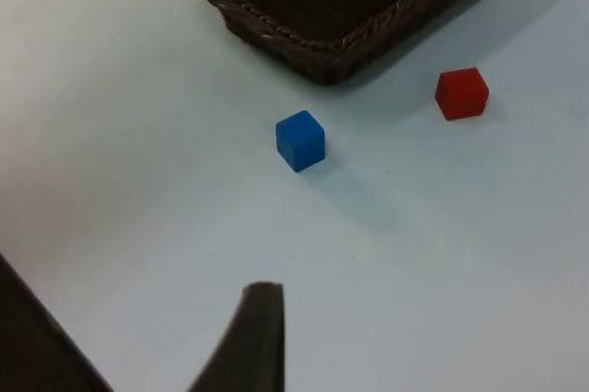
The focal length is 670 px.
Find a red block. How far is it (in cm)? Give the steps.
Pixel: (463, 90)
Endpoints: (437, 98), (488, 89)
Apparent size = sqrt((488 - 437)^2 + (98 - 89)^2) = 52 px
Real size ≈ 4.0 cm
Depth = focal length * real size / apparent size = 670 * 4.0 / 52 = 51.5 cm
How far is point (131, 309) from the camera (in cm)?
43.2
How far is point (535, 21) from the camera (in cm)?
61.1
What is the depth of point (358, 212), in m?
0.476
